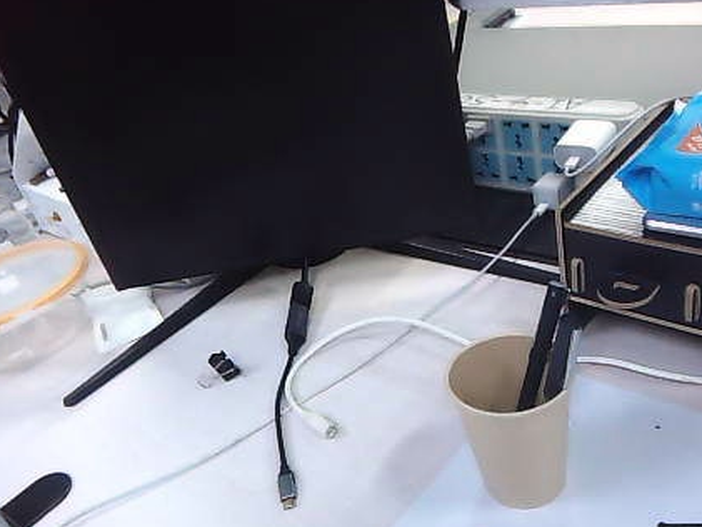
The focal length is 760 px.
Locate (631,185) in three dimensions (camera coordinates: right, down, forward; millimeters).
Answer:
(188, -52, 519)

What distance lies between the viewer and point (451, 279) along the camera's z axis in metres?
0.720

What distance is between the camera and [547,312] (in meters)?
0.459

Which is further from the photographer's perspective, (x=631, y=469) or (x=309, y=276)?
(x=309, y=276)

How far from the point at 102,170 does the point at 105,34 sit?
124 millimetres

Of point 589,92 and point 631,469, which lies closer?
point 631,469

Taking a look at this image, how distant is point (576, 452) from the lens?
1.678 ft

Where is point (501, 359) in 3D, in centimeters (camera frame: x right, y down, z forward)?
(9.7, 6.2, 49.0)

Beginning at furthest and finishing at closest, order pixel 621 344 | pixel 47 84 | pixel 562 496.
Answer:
pixel 47 84, pixel 621 344, pixel 562 496

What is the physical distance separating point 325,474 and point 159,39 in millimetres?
361

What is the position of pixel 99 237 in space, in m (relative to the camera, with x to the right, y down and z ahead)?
(-0.239, -0.024, 0.720)

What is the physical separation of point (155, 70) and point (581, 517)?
46.1 centimetres

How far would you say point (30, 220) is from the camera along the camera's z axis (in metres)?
1.013

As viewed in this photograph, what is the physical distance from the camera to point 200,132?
652 millimetres

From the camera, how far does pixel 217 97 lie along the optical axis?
2.078 feet

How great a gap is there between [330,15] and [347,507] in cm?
36.5

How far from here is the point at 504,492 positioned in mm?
479

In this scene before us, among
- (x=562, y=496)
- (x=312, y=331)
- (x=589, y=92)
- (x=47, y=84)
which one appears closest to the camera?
(x=562, y=496)

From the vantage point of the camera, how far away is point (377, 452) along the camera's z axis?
55.0 centimetres

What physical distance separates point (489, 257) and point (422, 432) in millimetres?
224

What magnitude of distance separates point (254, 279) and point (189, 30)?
28.3cm

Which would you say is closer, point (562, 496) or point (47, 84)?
point (562, 496)

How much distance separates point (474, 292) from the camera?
0.693 metres
